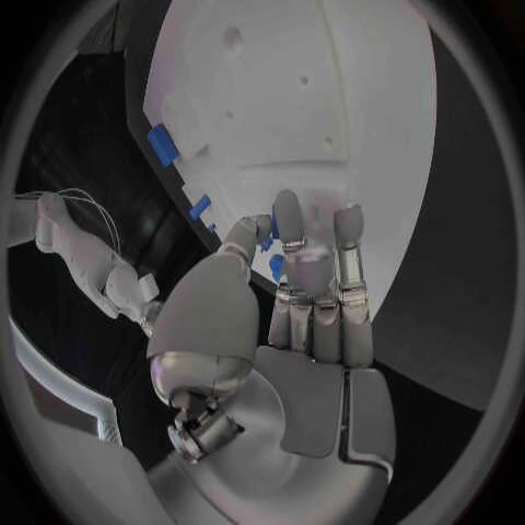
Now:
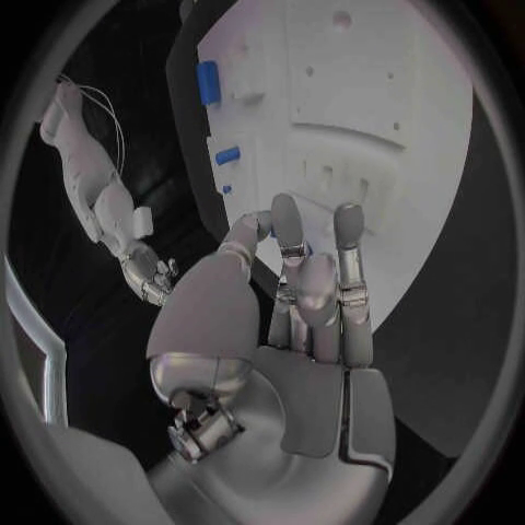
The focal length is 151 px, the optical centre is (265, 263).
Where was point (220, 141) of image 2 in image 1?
[193, 193]
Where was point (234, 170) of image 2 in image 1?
[212, 213]
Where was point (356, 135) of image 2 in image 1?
[294, 162]
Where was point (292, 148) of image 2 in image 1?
[247, 188]
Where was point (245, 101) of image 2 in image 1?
[197, 153]
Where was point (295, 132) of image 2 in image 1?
[245, 174]
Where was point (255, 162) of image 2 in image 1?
[225, 203]
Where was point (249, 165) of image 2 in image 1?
[222, 208]
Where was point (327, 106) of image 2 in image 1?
[259, 145]
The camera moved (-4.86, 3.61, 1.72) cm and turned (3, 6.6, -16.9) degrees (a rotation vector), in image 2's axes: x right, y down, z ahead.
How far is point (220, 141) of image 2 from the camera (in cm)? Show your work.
Match in image 1: (193, 193)
Lens distortion: too large to triangulate
Depth by eye ~ 22.7 cm
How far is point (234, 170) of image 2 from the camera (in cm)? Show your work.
Match in image 1: (212, 213)
Lens distortion: too large to triangulate
Depth by eye ~ 23.4 cm
